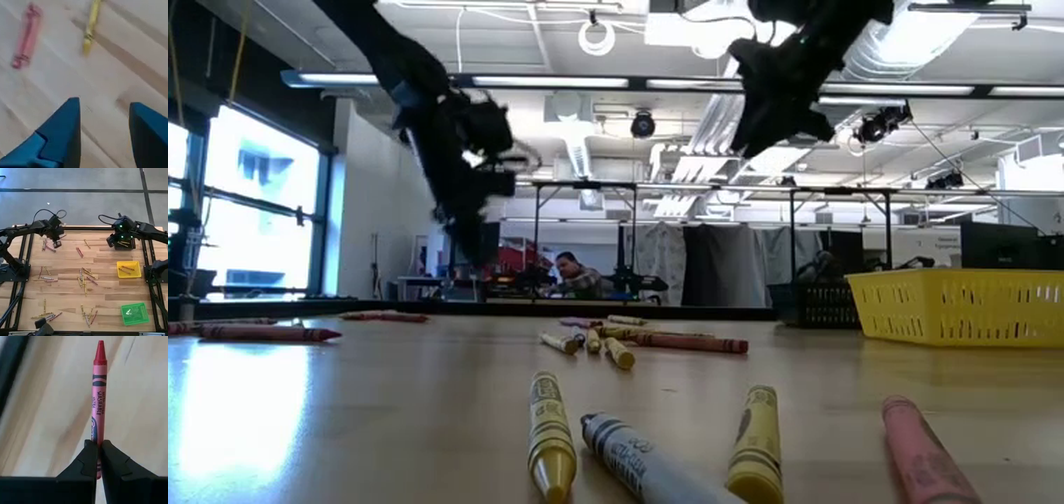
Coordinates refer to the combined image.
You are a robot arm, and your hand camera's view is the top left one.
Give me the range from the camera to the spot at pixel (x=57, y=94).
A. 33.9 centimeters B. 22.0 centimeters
A
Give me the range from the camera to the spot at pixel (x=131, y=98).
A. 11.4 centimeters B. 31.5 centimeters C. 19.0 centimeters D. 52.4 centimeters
B
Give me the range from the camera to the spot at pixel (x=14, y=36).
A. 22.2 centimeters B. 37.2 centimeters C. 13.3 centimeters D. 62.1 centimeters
B
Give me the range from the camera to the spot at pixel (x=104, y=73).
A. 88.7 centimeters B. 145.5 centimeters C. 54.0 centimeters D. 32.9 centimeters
D
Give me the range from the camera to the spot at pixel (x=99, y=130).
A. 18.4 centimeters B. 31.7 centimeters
B
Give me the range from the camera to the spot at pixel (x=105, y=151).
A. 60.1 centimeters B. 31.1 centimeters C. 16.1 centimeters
B
